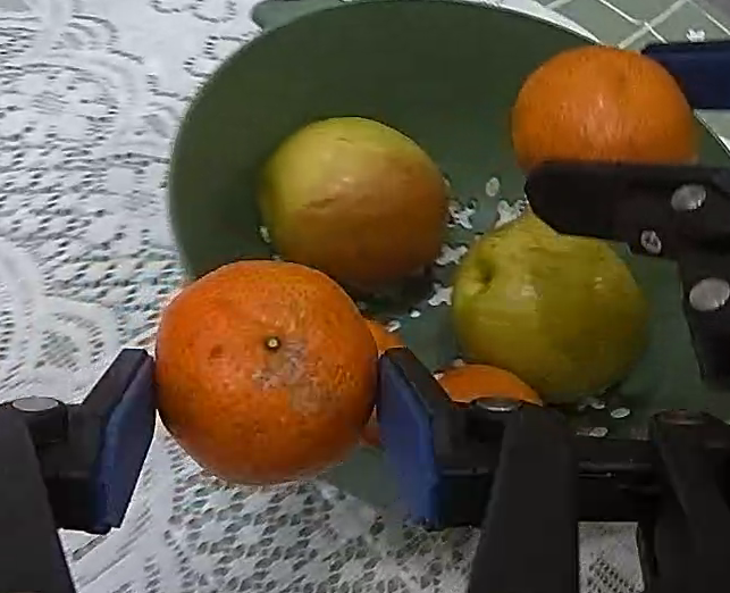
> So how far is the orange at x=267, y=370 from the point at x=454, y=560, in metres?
0.152 metres
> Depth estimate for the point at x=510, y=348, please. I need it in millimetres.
270 millimetres
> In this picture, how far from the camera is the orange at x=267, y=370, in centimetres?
14.0 centimetres
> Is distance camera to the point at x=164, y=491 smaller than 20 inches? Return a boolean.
true
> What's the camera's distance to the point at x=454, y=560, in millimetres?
265 millimetres
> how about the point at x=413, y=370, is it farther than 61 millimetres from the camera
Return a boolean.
true
